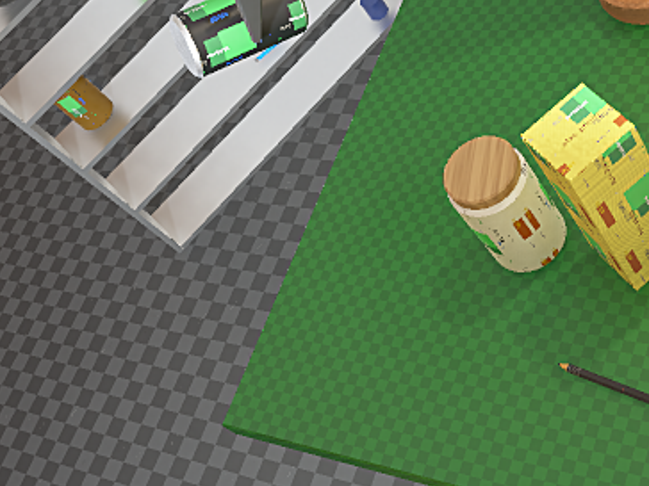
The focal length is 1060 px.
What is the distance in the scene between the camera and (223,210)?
8.683 ft

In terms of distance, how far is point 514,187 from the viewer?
0.938m

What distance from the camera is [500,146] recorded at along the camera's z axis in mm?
952

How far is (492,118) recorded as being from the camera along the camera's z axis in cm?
115.3

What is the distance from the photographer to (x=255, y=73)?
2533mm

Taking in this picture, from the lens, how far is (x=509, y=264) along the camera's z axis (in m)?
1.027
